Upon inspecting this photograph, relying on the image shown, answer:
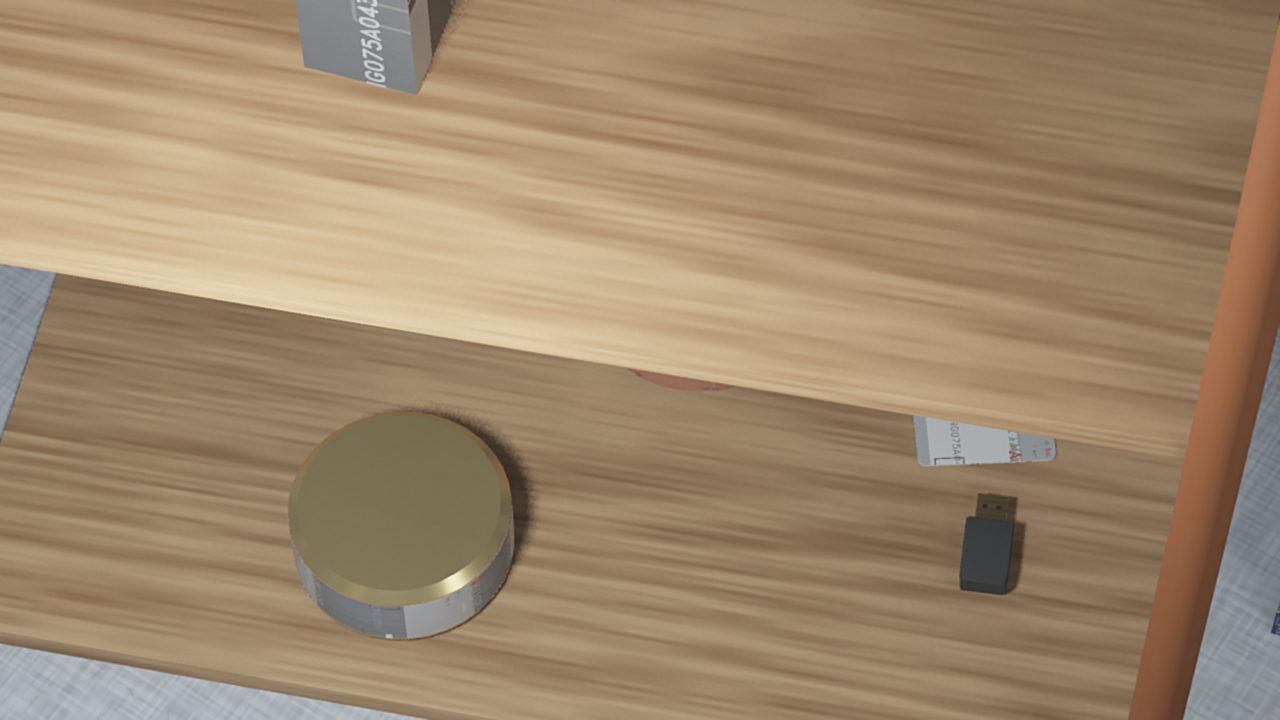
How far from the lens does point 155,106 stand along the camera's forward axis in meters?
1.27

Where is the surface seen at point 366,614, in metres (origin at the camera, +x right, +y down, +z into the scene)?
(-0.103, 0.096, 1.454)

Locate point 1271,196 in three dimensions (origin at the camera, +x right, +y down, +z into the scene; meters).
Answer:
(0.174, -0.045, 1.064)

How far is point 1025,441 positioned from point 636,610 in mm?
170

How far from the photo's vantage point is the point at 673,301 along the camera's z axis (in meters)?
1.23

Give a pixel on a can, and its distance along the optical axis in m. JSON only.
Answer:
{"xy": [401, 525], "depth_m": 1.458}

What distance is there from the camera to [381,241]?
1.24m

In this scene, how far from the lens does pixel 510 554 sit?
4.854 feet

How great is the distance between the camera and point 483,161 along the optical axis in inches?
49.39

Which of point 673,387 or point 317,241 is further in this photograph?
point 673,387

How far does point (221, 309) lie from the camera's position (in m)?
1.55

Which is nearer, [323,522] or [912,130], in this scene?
[912,130]

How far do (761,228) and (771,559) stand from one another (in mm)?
277

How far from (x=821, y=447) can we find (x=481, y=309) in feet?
1.05

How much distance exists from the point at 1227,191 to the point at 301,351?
44.2cm

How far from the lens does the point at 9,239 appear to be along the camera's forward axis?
48.80 inches

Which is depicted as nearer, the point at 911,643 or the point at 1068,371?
the point at 1068,371

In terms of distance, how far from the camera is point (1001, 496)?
149.6cm
